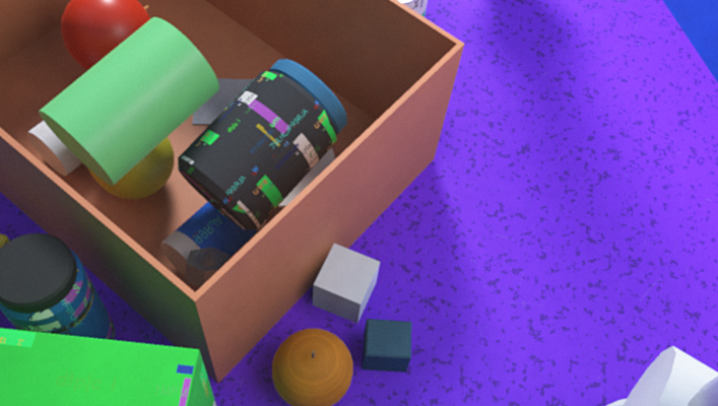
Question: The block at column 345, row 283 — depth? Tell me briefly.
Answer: 0.656 meters or so.

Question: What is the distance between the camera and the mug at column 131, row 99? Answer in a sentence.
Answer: The depth is 0.573 meters.

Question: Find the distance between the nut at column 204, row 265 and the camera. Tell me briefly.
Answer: About 0.650 meters from the camera.

